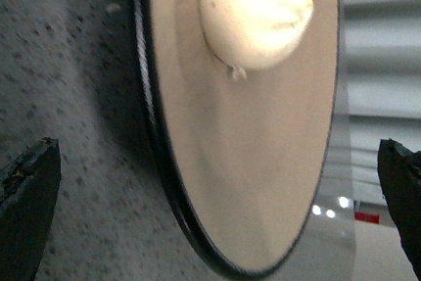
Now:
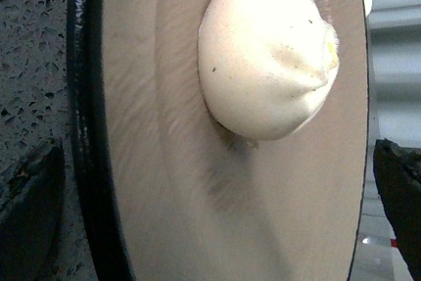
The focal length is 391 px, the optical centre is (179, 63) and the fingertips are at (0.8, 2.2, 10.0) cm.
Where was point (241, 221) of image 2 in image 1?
[229, 138]
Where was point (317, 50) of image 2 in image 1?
out of view
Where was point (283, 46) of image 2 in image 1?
out of view
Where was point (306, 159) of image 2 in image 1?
[284, 93]
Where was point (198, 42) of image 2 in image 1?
out of view
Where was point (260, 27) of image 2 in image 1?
out of view
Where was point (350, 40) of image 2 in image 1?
[325, 1]
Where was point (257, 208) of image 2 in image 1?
[243, 129]
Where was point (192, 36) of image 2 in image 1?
out of view
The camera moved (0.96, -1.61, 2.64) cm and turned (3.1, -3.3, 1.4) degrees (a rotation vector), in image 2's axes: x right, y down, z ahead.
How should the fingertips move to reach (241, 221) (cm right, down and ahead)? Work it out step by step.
In image 1: (229, 138)
Lens distortion: small
With the camera's turn undone = (229, 138) rotated by (-3.1, 3.3, -1.4) degrees = (255, 159)
Disparity in y = 159 - 221 = -62 px
Pixels from centre = 159 - 63 = 96 px
Depth = (focal length · move down - pixels from centre · move ahead) / disparity = (391 · (-1.61) - 96 · 2.64) / (-62) = (-629.51 - 253.44) / (-62) = -882.95 / (-62) = 14.2 cm
Right of the camera = (x - centre x) · depth / focal length = (241 - 179) · 14.2 / 391 = 2.3 cm
Down from the camera = (y - centre y) · depth / focal length = (221 - 63) · 14.2 / 391 = 5.7 cm
Offset = (right, down, depth) - fingertips = (2.3, 5.7, 14.2) - (0.8, 2.2, 10.0) = (1.5, 3.5, 4.2) cm
Is that point where the fingertips would close? no
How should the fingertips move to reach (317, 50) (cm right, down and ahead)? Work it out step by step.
In image 1: out of view, so can't triangulate
Estimated depth ≈ 11.6 cm
Right of the camera = (x - centre x) · depth / focal length = (317 - 179) · 11.6 / 391 = 4.1 cm
Down from the camera = (y - centre y) · depth / focal length = (50 - 63) · 11.6 / 391 = -0.4 cm
Offset = (right, down, depth) - fingertips = (4.1, -0.4, 11.6) - (0.8, 2.2, 10.0) = (3.3, -2.6, 1.6) cm
Is that point where the fingertips would close? no
